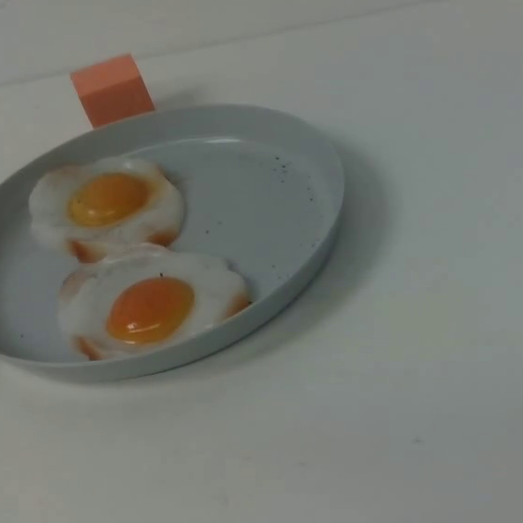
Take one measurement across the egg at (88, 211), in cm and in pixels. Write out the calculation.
True span: about 7.4 cm
Endpoints: (30, 224), (180, 193)
Span in pixels = sqrt((180 - 30)^2 + (224 - 193)^2) = 153 px
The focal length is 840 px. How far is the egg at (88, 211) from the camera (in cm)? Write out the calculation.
Depth = focal length * true span / span in pixels = 840 * 7.4 / 153 = 40.6 cm
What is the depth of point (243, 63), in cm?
52.2
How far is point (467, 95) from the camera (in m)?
0.455
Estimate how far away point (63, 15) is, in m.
0.533
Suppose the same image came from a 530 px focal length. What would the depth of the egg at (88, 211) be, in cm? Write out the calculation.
Depth = focal length * true span / span in pixels = 530 * 7.4 / 153 = 25.6 cm
